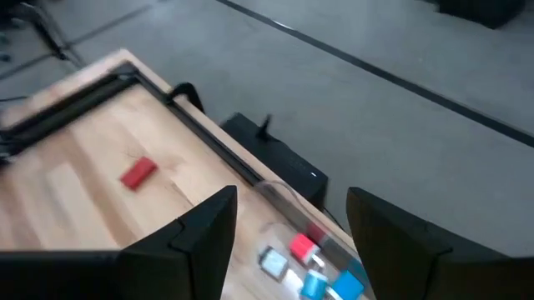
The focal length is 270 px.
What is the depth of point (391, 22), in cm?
228.4
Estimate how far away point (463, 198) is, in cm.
134.2
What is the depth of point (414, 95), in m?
1.782
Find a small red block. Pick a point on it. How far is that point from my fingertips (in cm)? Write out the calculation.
Where the fingertips would meet: at (293, 198), depth ≈ 10.9 cm
Small red block: at (145, 167), depth ≈ 51.7 cm
Ahead = object depth - fingertip depth = 51.7 - 10.9 = 40.8 cm
Right of the fingertips ≈ -24.2 cm
Down from the fingertips ≈ 1.0 cm
Total distance = sqrt(ahead^2 + right^2 + down^2) = sqrt(40.8^2 + (-24.2)^2 + 1.0^2) = 47.4 cm
